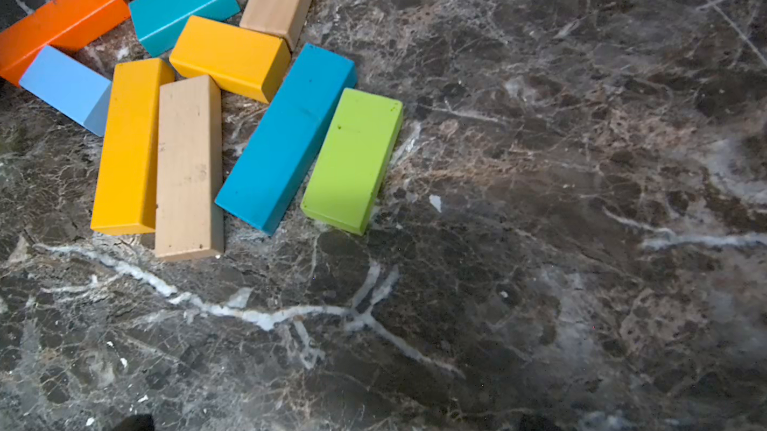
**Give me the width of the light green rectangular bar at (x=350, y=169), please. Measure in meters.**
Maybe 0.032 meters.

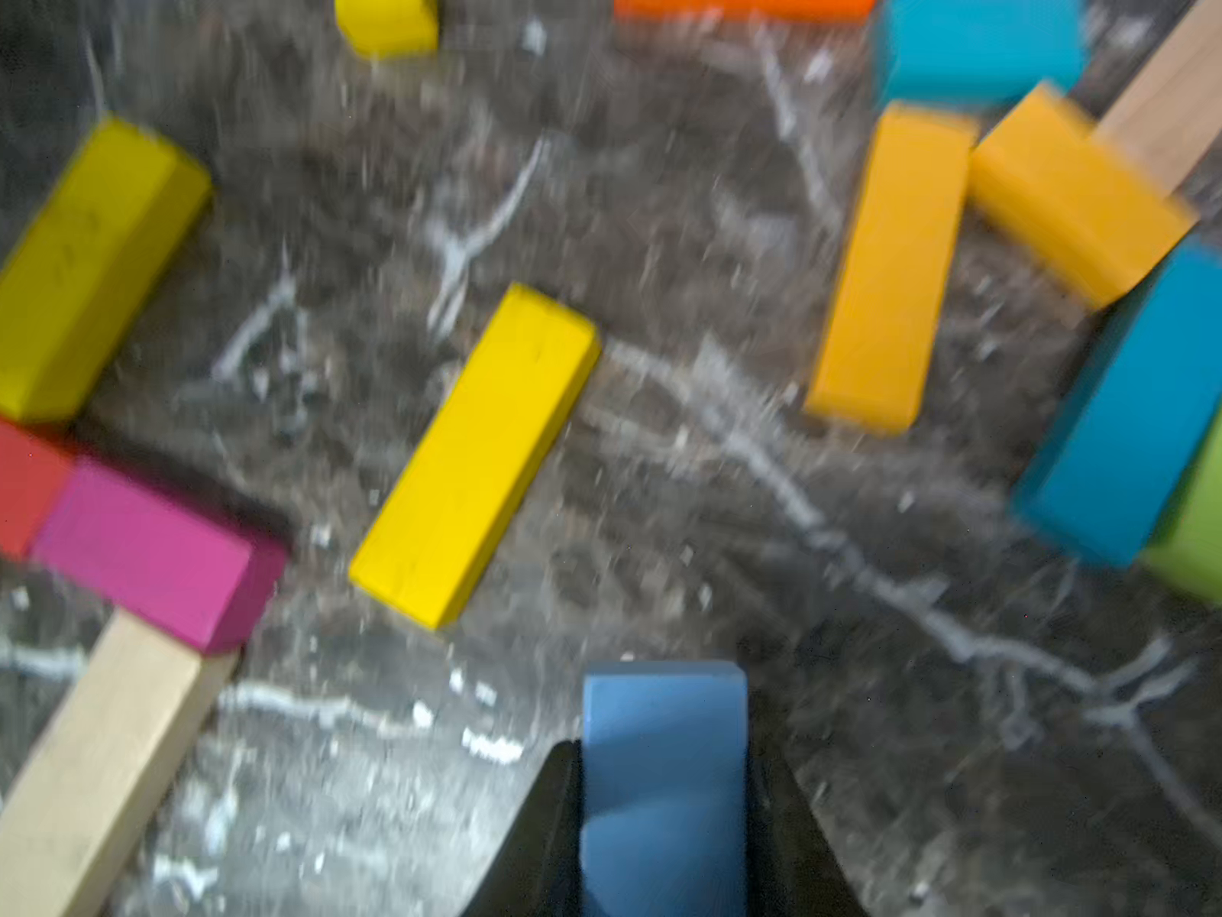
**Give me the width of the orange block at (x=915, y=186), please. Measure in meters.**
Maybe 0.030 meters.

